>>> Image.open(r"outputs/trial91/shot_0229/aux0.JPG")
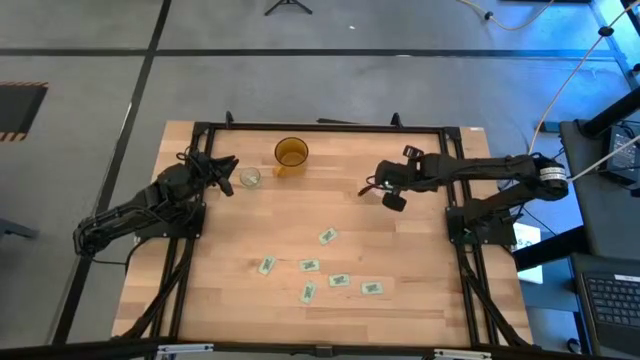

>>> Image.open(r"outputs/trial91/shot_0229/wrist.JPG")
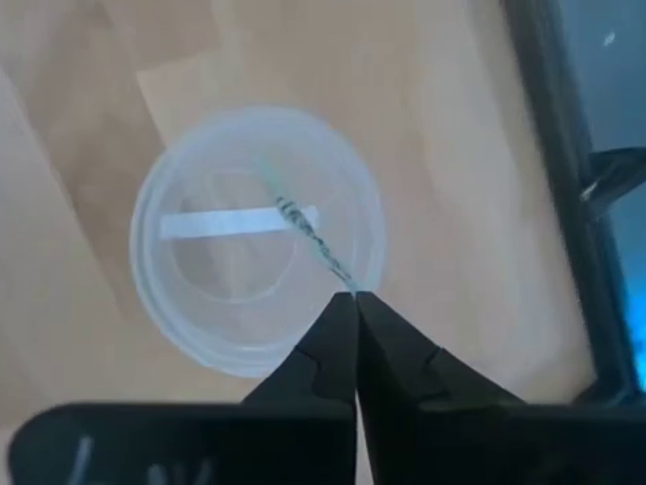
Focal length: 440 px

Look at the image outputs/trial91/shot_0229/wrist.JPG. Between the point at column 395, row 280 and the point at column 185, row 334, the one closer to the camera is the point at column 185, row 334.
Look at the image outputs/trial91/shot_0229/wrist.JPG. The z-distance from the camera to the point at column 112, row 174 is 19.1 centimeters.
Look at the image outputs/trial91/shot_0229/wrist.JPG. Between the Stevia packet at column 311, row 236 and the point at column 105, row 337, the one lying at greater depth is the Stevia packet at column 311, row 236.
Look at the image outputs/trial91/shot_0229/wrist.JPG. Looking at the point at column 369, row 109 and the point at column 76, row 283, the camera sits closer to the point at column 76, row 283.
